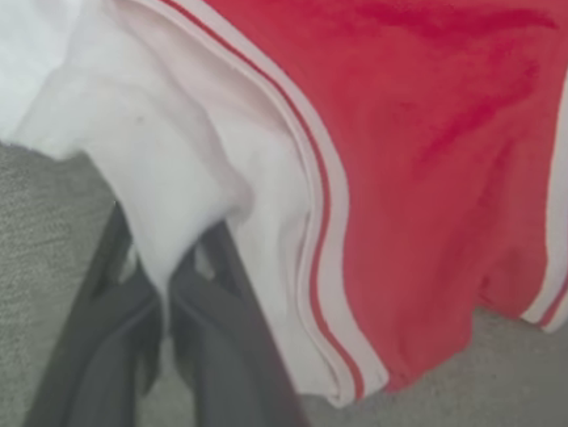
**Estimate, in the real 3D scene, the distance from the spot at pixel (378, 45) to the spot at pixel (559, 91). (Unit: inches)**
2.1 in

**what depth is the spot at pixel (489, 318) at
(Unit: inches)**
7.5 in

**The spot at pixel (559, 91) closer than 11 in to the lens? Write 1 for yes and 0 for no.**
1

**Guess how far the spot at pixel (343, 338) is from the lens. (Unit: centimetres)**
16.8 cm

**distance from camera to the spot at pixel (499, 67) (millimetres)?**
191 mm

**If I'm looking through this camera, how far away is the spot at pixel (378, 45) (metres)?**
0.185 m

